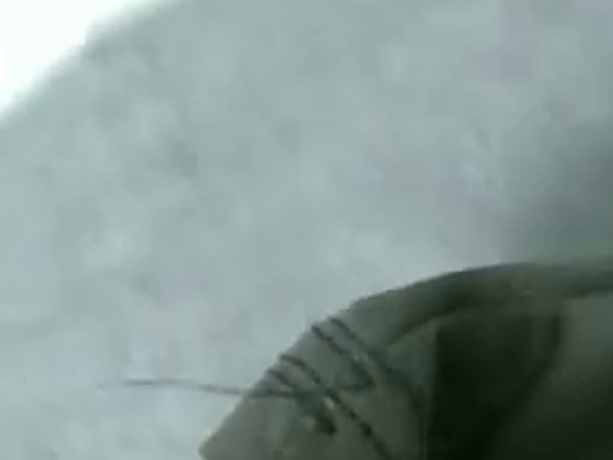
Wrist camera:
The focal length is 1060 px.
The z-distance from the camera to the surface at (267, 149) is 10.1 inches.
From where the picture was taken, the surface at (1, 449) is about 10.5 inches away.
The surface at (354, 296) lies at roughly 9.1 inches from the camera.
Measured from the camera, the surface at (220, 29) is 10.8 inches away.
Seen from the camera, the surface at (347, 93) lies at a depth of 9.8 inches.
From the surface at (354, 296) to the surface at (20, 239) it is 3.9 inches.
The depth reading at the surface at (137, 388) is 9.9 inches.
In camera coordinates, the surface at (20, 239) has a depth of 11.2 inches.
